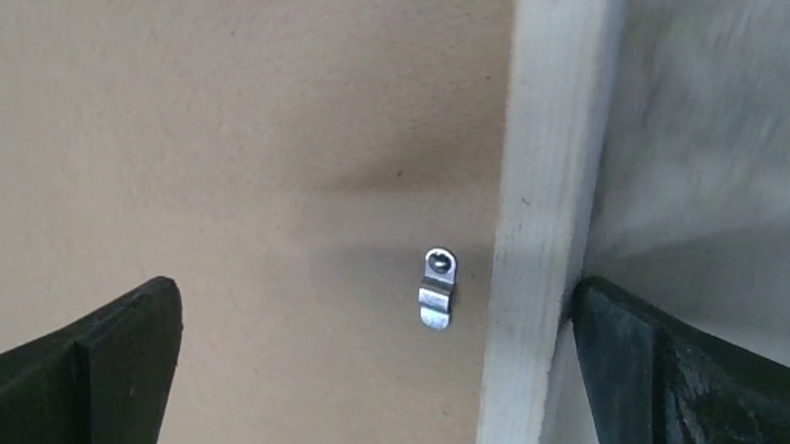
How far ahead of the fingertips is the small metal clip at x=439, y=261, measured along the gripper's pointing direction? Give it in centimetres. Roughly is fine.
Approximately 1 centimetre.
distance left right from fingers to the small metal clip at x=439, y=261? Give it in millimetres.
Roughly 15 millimetres right for the small metal clip at x=439, y=261.
